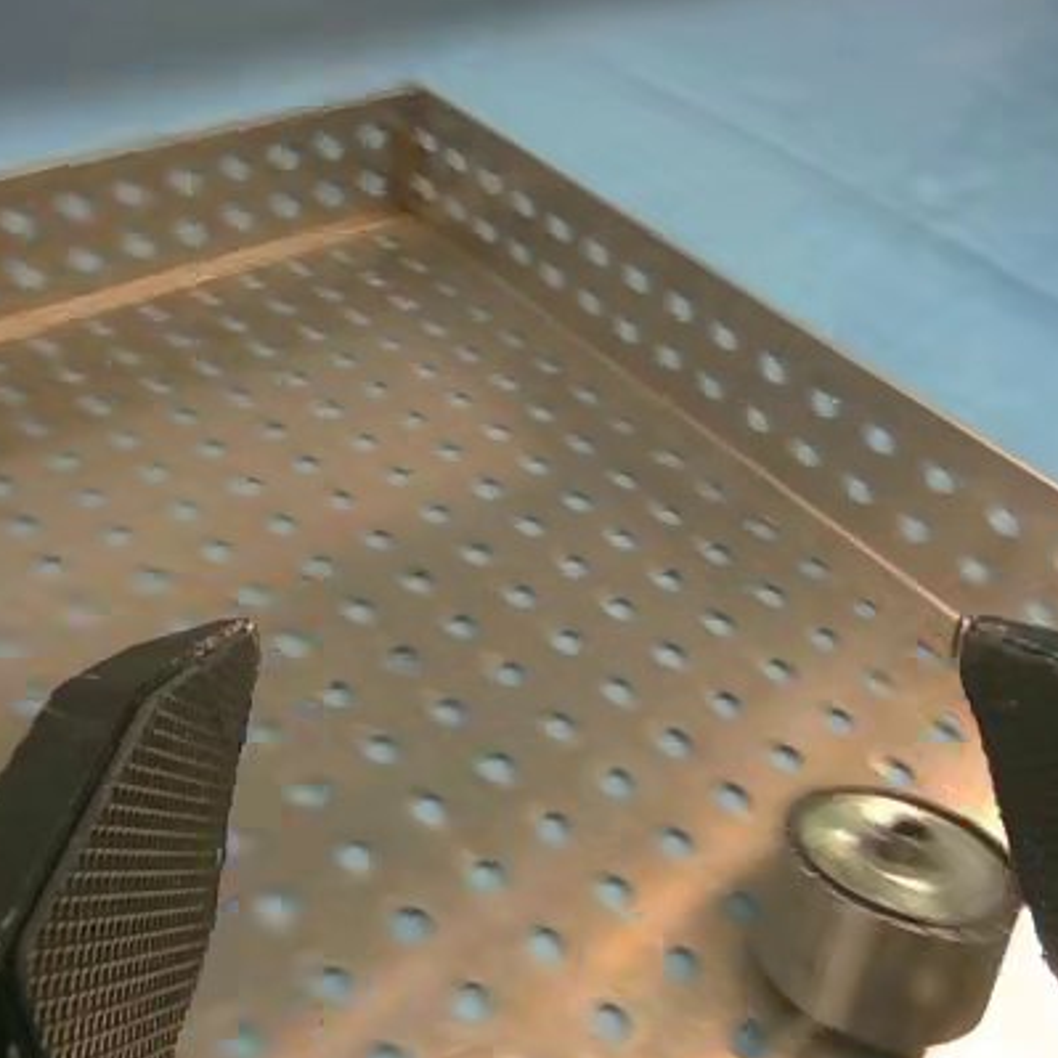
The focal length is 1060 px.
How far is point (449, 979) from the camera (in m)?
0.164
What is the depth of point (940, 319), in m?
0.322
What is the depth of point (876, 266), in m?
0.341
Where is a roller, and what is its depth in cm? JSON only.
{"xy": [884, 908], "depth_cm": 15.0}
